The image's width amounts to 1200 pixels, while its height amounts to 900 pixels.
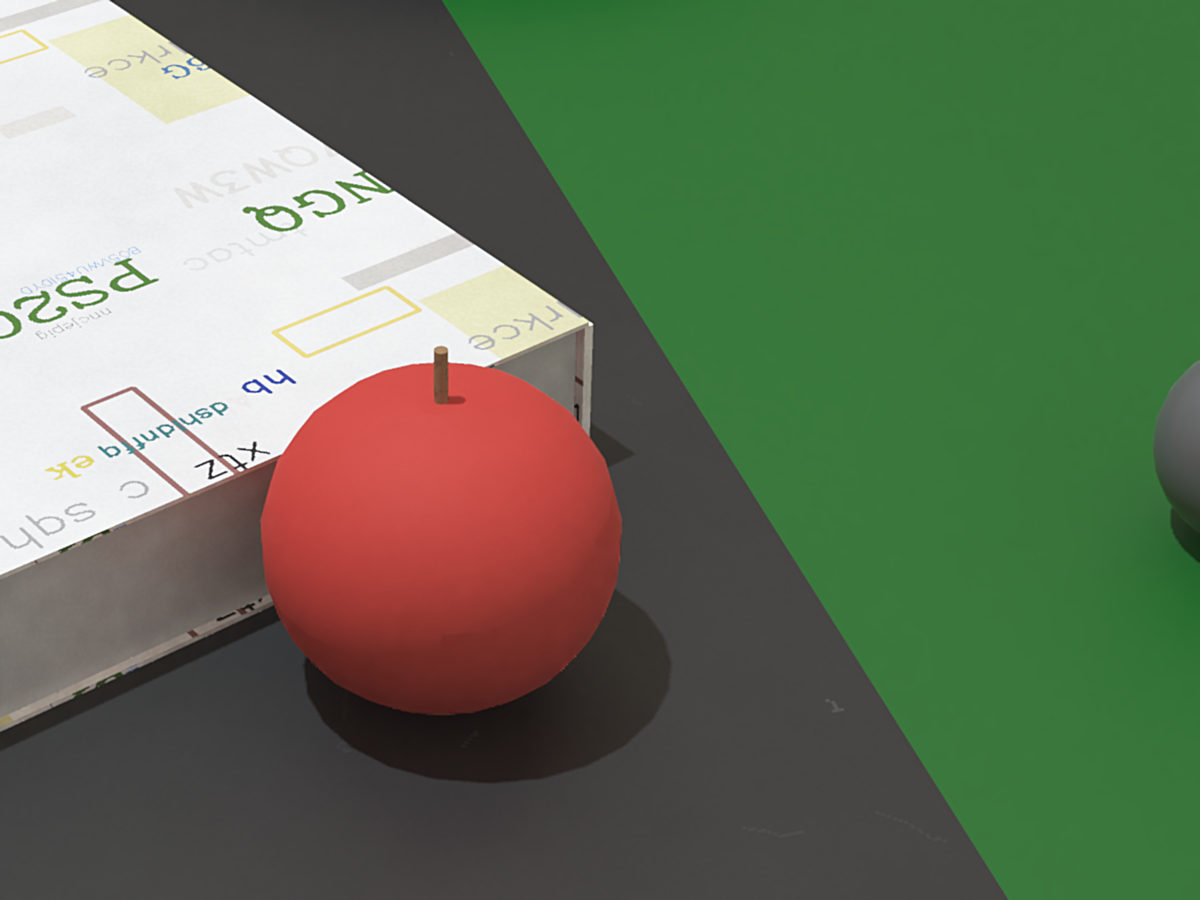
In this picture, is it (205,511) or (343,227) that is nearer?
(205,511)

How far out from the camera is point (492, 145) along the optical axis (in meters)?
0.670

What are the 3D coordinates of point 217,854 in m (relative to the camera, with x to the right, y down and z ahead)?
(-0.063, 0.067, 0.473)

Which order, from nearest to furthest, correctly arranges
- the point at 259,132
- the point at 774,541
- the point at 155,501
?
the point at 155,501, the point at 774,541, the point at 259,132

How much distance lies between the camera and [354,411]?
19.01 inches

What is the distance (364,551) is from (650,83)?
0.257 metres

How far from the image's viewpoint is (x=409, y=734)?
49.9 cm

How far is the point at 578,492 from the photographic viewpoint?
48.0cm

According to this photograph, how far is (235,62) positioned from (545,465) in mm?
256

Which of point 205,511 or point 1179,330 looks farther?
point 1179,330

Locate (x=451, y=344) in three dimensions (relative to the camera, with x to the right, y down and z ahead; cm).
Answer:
(-2.8, -2.0, 54.1)

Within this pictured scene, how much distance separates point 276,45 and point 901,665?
10.63 inches

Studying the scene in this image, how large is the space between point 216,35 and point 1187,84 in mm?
239

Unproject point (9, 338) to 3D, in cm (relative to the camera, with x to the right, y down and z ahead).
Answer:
(-11.0, -2.1, 53.8)

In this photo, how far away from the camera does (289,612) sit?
1.589 feet

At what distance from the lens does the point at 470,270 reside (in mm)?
563

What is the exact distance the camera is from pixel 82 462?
50.7cm

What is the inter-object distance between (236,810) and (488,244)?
188 mm

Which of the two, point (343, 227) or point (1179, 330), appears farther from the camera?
point (1179, 330)

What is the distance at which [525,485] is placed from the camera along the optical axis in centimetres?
47.3

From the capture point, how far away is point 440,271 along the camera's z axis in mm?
562

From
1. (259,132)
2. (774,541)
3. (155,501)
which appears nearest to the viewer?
(155,501)

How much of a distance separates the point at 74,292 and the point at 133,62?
0.095 metres
